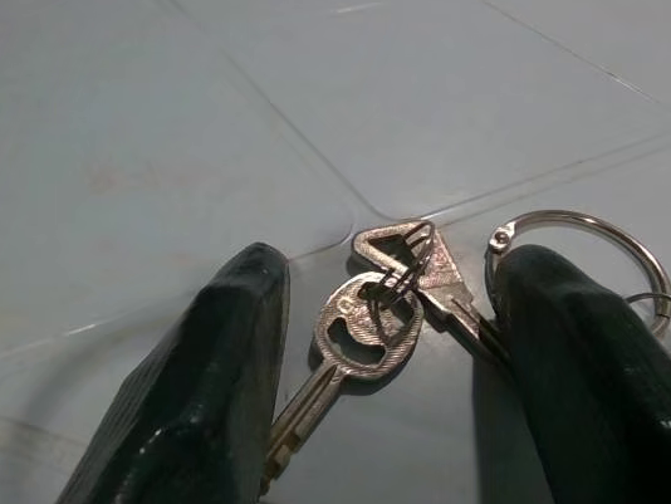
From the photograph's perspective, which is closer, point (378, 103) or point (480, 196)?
point (480, 196)

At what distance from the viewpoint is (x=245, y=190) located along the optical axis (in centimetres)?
14.1

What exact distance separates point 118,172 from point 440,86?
0.11 metres

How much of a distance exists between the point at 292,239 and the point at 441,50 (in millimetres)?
110

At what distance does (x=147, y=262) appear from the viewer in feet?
0.41

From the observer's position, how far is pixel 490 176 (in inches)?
5.70

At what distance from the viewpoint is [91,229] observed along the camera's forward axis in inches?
5.17

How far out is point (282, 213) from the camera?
0.14 m

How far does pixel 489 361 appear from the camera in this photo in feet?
0.35

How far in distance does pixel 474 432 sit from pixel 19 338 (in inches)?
3.76

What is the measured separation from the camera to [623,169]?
14.8cm

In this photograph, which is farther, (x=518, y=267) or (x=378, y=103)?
(x=378, y=103)

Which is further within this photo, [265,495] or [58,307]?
[58,307]

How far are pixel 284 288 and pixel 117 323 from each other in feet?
0.13

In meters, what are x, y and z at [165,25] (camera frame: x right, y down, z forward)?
(-0.068, -0.090, 0.203)

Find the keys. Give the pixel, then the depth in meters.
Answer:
[388,301], 0.112 meters

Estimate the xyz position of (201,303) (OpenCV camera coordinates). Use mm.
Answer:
(-20, 8, 77)

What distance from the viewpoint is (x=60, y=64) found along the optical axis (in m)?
0.18
